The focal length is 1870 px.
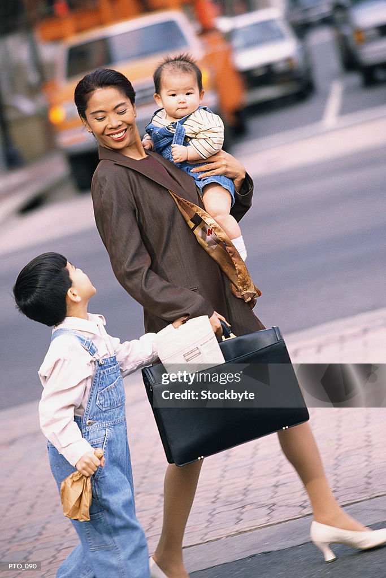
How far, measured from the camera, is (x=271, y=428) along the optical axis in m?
6.30

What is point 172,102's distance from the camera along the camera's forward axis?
6766 mm

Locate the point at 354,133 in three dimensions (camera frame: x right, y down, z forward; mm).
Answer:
(2608, -2512, 30109)

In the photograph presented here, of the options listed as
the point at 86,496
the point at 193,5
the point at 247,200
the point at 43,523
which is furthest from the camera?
the point at 193,5

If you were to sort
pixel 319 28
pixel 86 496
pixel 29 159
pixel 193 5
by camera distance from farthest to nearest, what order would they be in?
1. pixel 319 28
2. pixel 29 159
3. pixel 193 5
4. pixel 86 496

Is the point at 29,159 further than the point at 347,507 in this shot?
Yes

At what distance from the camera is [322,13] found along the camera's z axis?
71187 millimetres

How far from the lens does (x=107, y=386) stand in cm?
612

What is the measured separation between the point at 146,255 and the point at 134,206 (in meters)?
0.18

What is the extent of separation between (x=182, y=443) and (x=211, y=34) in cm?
2744

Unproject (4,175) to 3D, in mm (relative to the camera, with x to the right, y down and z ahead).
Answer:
(-4630, -2802, 45906)

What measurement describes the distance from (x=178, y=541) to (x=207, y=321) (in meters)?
1.05

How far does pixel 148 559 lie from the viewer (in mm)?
6145

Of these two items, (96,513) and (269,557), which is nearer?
(96,513)

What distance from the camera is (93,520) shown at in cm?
593

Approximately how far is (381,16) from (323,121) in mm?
2586

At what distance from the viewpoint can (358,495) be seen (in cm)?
800

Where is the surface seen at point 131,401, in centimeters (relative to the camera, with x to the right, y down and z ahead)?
(-41, 74, 1230)

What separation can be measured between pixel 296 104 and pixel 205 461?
31785mm

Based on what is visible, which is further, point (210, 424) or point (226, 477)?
point (226, 477)

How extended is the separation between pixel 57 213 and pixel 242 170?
23.2 meters

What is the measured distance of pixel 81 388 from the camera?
5.94 metres

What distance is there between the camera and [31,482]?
1037cm
